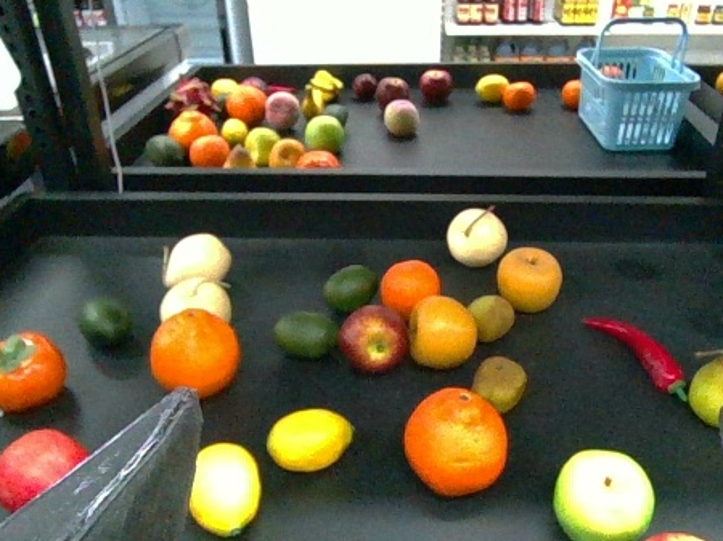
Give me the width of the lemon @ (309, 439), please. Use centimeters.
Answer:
I'd estimate 8.4 cm.
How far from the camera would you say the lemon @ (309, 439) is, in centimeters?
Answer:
Estimated at 61.8 cm.
